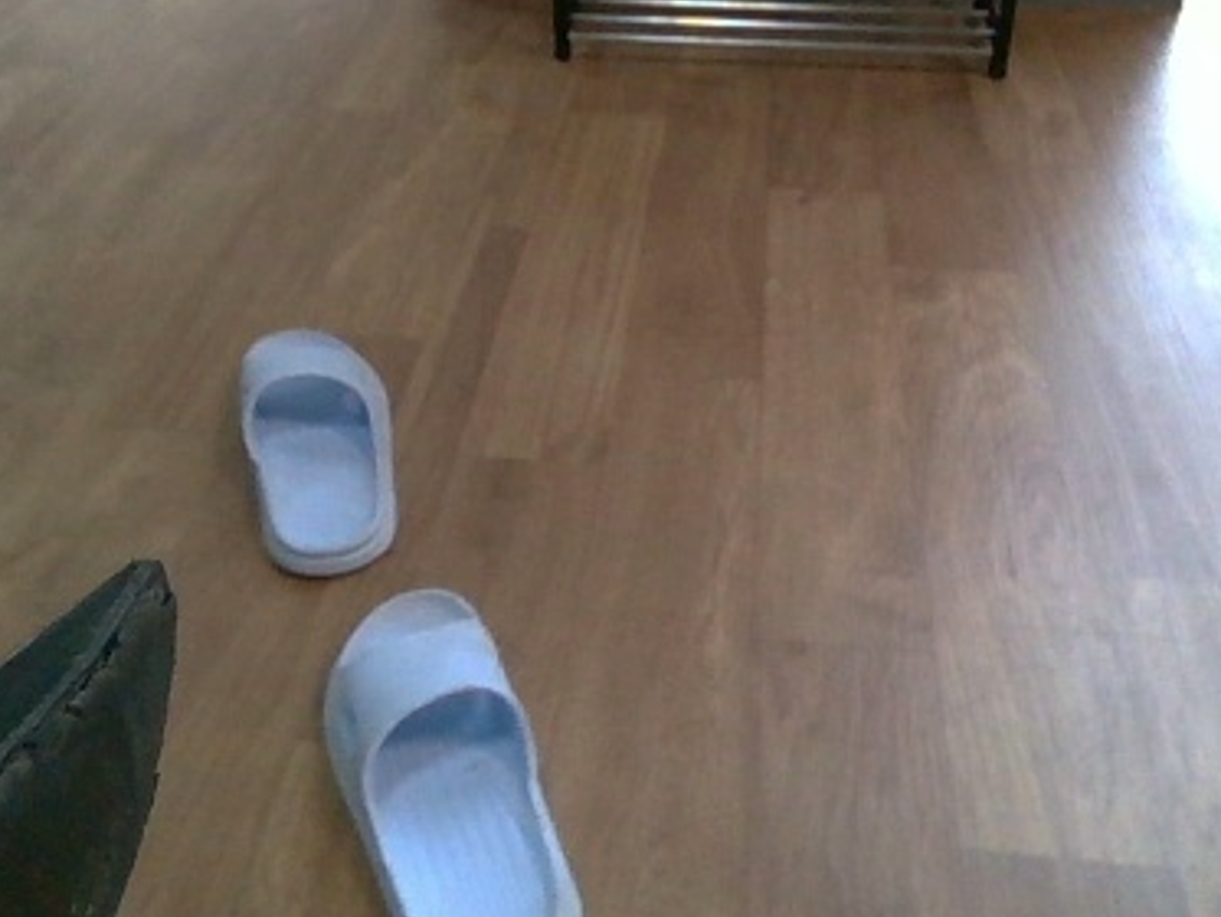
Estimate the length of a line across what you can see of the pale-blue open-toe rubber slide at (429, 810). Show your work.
Real span ~ 9.1 cm
Endpoints: (363, 837), (540, 768)
Apparent span = sqrt((540 - 363)**2 + (837 - 768)**2) = 190 px
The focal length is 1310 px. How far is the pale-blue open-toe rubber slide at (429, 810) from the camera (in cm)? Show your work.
Distance = focal length * real span / apparent span = 1310 * 9.1 / 190 = 62.7 cm
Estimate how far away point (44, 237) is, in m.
1.145
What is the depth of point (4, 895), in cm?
7.6
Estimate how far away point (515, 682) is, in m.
0.728
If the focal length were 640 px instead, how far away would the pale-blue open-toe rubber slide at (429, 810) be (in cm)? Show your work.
Distance = focal length * real span / apparent span = 640 * 9.1 / 190 = 30.7 cm
